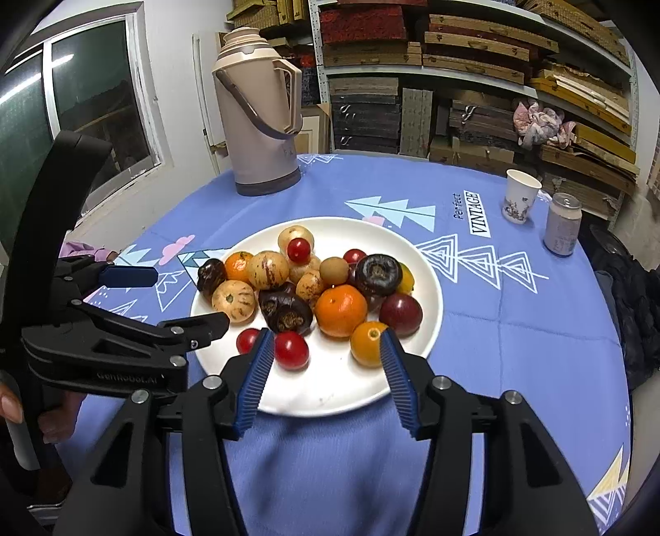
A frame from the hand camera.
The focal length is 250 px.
**If you set aside whichever of the beige thermos jug and the small tan round fruit at (333, 269) is farther from the camera, is the small tan round fruit at (333, 269) what remains?
1: no 2: yes**
2

**First claim: the beige thermos jug is closer to the camera than the small tan round fruit at (333, 269). Second claim: the small tan round fruit at (333, 269) is closer to the camera than the beige thermos jug. Which should be accepted, the second claim or the first claim?
1: the first claim 2: the second claim**
2

